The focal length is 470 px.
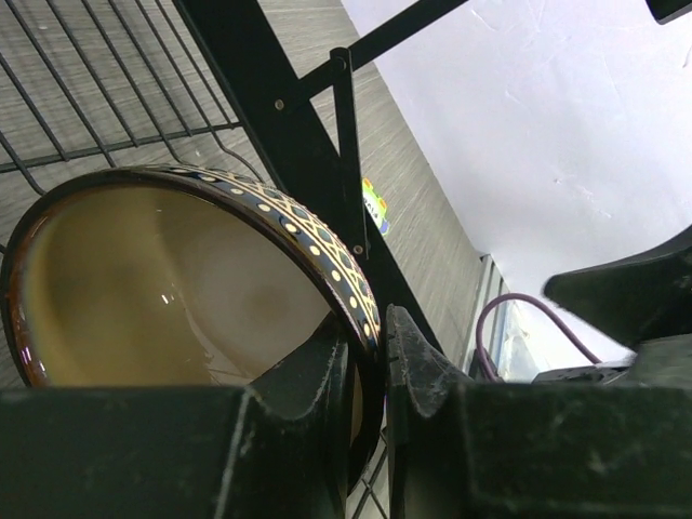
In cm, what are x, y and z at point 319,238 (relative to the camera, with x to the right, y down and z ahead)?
(-0.6, -0.5, 11.6)

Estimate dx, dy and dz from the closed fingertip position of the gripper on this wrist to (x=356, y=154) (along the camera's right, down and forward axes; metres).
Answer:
(0.000, -0.079, 0.118)

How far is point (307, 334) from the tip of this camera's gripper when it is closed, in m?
0.023

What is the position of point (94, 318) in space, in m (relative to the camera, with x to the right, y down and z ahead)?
(-0.080, 0.019, 0.152)

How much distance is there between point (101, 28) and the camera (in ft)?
0.784

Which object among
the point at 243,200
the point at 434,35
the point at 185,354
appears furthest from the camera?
the point at 434,35

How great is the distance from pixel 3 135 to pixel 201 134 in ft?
0.335

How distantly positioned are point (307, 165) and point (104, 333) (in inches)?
6.41

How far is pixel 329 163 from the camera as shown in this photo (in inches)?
11.09

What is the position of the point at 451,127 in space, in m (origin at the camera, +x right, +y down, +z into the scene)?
(0.140, -0.175, 0.610)

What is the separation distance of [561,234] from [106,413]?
68.0 cm

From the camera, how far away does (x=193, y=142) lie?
27.1cm

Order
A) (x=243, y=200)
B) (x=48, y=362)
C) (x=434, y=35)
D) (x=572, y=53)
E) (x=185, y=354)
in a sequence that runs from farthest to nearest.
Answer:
(x=434, y=35) → (x=572, y=53) → (x=185, y=354) → (x=48, y=362) → (x=243, y=200)

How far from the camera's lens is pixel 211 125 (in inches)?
10.85

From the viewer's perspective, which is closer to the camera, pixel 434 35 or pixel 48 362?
pixel 48 362

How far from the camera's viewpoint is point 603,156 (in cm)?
56.8

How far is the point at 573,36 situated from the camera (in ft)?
1.703

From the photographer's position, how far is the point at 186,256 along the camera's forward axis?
15.3 cm

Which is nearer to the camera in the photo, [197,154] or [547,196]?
[197,154]

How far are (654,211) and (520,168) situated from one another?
179mm

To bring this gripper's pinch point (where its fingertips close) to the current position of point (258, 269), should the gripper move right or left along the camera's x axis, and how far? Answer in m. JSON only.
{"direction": "left", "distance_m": 0.035}

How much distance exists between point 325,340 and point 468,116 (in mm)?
554

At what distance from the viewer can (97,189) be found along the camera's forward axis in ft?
0.391

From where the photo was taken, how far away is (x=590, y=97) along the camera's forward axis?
542 mm

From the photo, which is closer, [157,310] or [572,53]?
[157,310]

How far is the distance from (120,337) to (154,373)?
0.059 ft

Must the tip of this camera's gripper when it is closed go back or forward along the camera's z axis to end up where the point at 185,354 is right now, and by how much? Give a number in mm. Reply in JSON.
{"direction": "forward", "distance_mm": 19}
